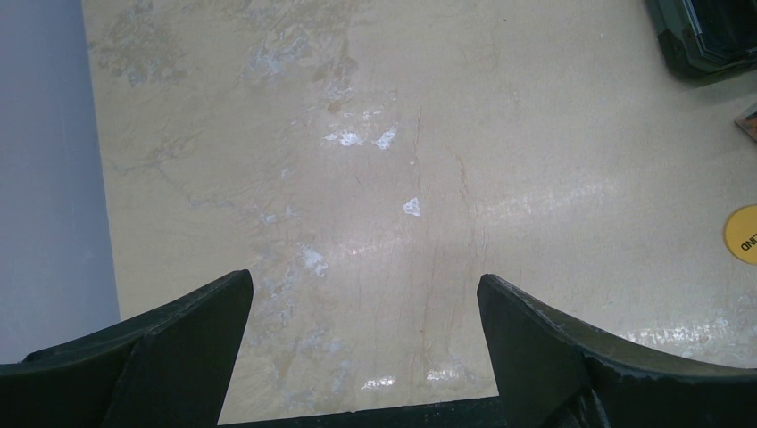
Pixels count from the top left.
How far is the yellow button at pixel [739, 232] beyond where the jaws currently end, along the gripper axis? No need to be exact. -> 12 cm
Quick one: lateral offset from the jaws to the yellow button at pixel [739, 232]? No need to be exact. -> Right by 30 cm
